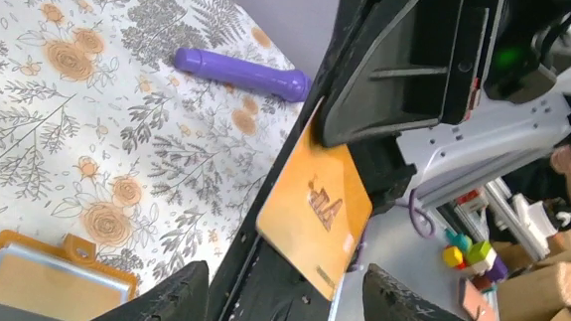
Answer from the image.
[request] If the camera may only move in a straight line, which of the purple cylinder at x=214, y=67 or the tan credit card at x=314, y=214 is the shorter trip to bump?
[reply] The tan credit card
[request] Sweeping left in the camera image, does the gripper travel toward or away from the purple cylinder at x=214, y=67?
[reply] Toward
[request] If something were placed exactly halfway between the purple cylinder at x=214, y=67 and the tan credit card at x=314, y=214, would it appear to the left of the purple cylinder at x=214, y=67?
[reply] No
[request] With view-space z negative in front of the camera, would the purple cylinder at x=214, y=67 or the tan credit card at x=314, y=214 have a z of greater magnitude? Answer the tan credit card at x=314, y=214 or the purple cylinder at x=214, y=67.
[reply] The purple cylinder
